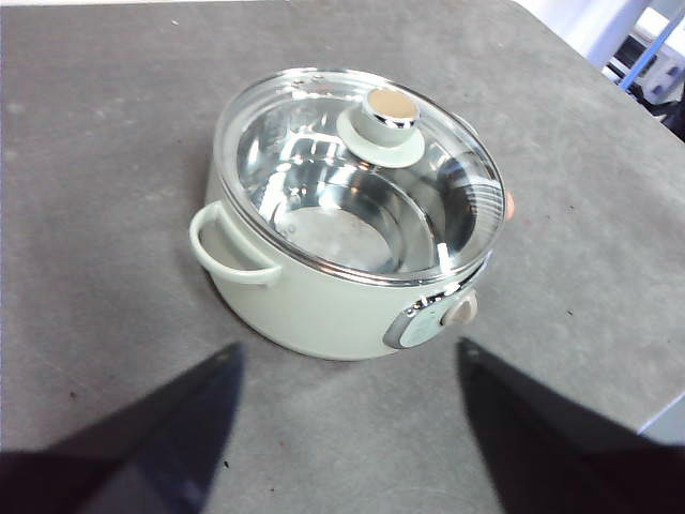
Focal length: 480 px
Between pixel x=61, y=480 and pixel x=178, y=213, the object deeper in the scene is pixel x=178, y=213.
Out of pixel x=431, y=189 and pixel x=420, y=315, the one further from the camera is pixel x=431, y=189.
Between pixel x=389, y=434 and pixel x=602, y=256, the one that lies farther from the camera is pixel x=602, y=256.
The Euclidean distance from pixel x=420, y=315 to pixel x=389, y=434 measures 11.7 cm.
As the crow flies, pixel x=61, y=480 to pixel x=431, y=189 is 44.5 cm.
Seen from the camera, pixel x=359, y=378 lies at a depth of 42.9 cm.
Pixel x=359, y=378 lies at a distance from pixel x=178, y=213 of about 24.1 cm.
